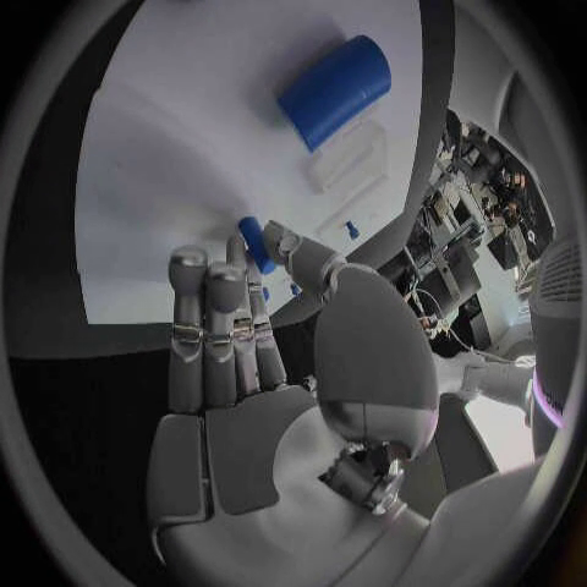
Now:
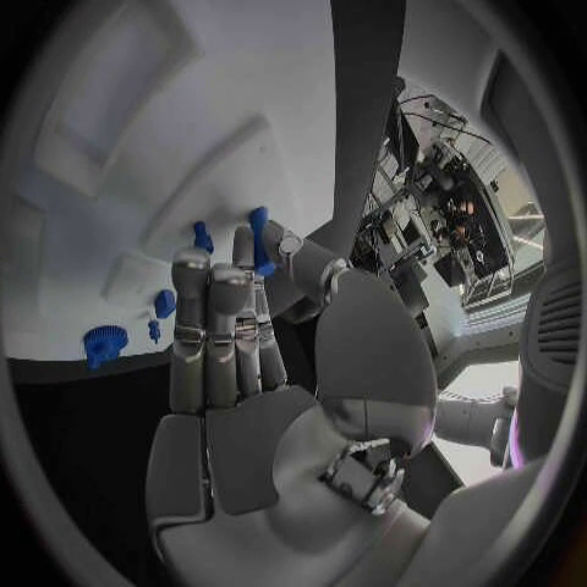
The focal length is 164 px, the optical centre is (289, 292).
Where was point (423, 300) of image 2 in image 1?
[476, 282]
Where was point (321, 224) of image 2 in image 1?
[395, 217]
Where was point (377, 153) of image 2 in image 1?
[431, 170]
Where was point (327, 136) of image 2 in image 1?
[408, 172]
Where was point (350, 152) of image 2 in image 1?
[417, 175]
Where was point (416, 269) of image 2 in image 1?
[468, 250]
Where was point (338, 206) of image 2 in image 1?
[407, 204]
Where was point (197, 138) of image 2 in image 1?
[363, 183]
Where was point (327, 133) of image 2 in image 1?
[408, 171]
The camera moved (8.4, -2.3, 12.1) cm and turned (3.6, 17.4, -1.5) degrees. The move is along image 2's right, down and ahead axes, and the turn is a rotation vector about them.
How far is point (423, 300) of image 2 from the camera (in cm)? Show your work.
Match in image 1: (476, 282)
Lens distortion: too large to triangulate
Depth by eye: about 104.3 cm
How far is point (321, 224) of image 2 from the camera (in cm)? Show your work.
Match in image 1: (395, 217)
Lens distortion: too large to triangulate
Depth by eye: about 22.8 cm
